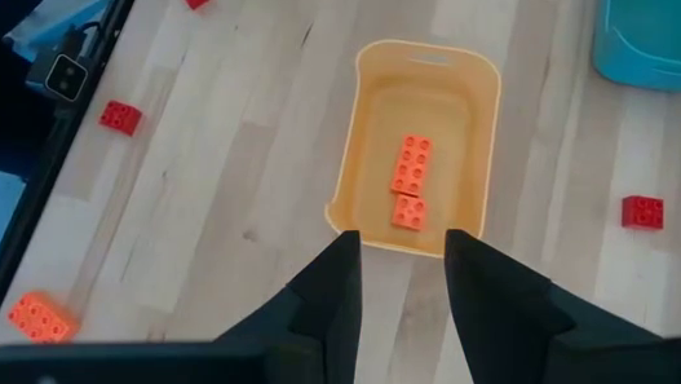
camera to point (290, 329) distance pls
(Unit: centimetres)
About 6 cm.

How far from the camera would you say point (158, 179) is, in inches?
About 20 in.

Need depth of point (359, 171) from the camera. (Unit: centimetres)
About 47 cm.

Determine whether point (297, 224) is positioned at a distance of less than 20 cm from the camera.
No.

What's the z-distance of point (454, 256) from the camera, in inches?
About 4 in.

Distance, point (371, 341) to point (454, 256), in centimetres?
About 37 cm.

